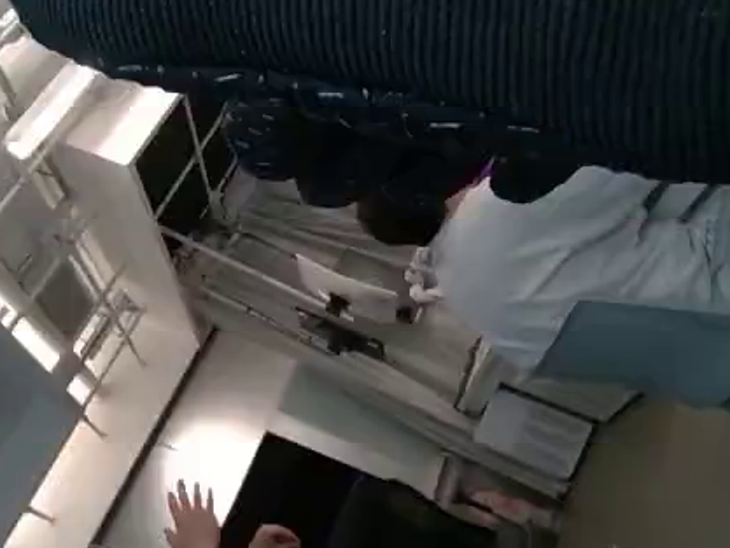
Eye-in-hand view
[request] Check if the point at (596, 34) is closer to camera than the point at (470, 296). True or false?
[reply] true
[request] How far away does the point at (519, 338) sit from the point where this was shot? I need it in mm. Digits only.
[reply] 1209
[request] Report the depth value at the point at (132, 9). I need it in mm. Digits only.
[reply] 88
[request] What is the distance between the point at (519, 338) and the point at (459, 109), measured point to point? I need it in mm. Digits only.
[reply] 1163
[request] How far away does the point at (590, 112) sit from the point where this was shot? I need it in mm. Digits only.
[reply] 75
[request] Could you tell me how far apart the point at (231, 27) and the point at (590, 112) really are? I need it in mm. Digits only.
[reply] 43
